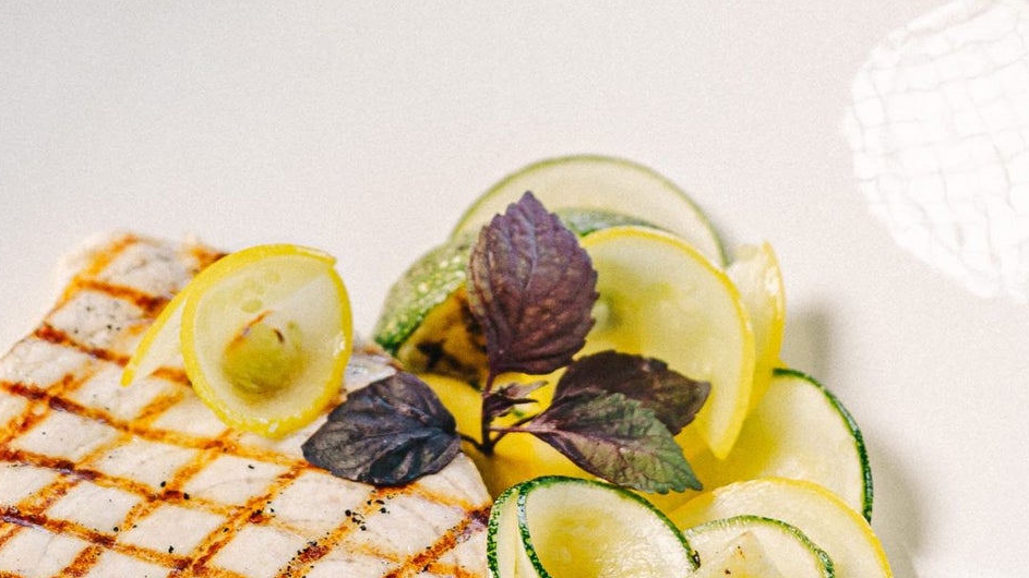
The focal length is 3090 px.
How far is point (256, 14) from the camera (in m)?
0.535
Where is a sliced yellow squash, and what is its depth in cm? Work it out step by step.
Pixel: (675, 318)
Endpoints: (607, 227), (744, 417)
Span in pixels = √((744 − 607)² + (417 − 227)²) = 234 px
True span ≈ 3.8 cm
Distance from the camera = focal length × true span ÷ span in pixels = 3090 × 3.8 ÷ 234 = 50.2 cm
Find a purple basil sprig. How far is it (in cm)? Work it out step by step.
Pixel: (527, 340)
Endpoints: (308, 442), (704, 383)
Span in pixels = √((704 − 308)² + (442 − 383)²) = 400 px
True span ≈ 6.3 cm
Distance from the camera = focal length × true span ÷ span in pixels = 3090 × 6.3 ÷ 400 = 48.7 cm
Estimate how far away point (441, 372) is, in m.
0.507
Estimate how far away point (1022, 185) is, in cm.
50.9
